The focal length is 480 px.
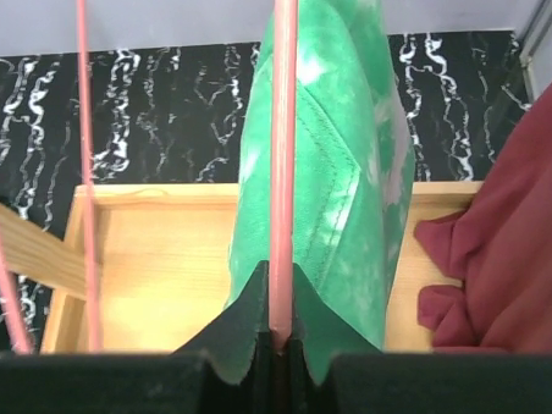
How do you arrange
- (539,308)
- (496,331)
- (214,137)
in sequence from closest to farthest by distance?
(539,308)
(496,331)
(214,137)

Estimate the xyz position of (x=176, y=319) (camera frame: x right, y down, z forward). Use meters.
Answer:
(-0.121, 0.137, 0.583)

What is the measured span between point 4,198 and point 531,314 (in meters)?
0.672

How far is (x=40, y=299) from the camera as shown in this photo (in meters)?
0.619

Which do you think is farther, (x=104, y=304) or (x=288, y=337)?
(x=104, y=304)

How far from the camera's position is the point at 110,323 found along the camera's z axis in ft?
1.938

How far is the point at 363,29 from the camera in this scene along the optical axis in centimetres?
21.2

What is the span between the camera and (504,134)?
63.4cm

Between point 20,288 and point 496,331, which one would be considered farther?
point 20,288

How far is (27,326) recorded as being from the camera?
0.605m

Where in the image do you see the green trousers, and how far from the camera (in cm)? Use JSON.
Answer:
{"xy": [346, 166], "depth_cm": 17.9}

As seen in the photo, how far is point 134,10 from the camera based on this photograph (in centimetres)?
68.4

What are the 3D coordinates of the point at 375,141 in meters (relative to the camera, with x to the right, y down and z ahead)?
(0.040, -0.026, 0.191)

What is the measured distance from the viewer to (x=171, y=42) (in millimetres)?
747

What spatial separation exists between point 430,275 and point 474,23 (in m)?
0.389

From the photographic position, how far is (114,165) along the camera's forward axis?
68.2 cm

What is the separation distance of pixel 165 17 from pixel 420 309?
0.535m

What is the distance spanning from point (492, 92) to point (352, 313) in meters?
0.600
